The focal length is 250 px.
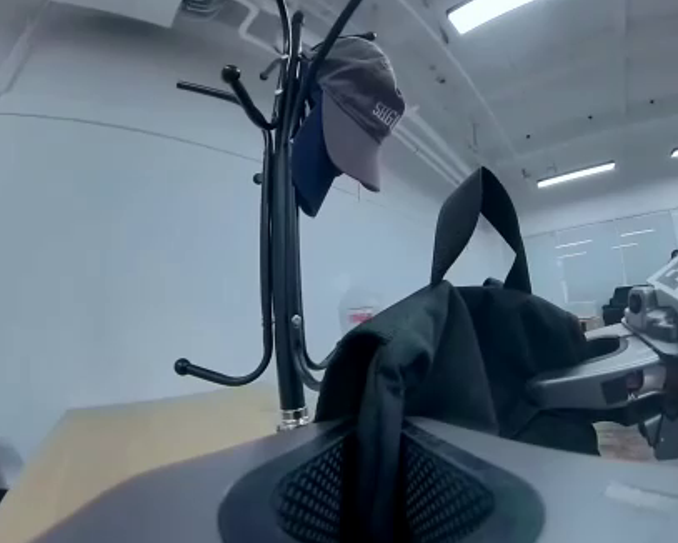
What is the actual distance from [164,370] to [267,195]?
117.2cm

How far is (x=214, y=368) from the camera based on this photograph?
1194mm

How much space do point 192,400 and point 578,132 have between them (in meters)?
5.40

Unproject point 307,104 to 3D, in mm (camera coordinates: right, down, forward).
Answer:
(-49, -241, 334)

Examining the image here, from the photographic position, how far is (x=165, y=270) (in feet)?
3.77

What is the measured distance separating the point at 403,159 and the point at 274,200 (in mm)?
2932

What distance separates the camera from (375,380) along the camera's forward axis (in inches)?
3.79

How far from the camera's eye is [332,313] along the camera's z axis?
1.78m

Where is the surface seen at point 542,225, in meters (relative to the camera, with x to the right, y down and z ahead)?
(3.947, -1.003, 4.028)

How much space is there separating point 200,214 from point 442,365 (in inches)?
59.18

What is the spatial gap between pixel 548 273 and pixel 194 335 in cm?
543.9

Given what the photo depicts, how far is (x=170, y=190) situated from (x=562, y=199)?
5893mm

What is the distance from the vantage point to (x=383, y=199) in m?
2.43

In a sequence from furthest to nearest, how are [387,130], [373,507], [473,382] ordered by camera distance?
[387,130] > [473,382] > [373,507]

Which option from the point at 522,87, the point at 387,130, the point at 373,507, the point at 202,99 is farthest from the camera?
the point at 522,87

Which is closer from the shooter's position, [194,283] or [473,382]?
[473,382]

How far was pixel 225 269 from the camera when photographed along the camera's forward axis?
53.40 inches

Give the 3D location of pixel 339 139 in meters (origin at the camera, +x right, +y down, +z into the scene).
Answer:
(-0.003, -0.182, 0.329)

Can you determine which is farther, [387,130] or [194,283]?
[194,283]

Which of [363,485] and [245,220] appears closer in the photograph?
[363,485]

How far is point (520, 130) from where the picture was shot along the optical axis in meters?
2.95

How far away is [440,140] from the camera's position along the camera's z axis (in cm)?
226.6

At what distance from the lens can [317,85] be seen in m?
0.32
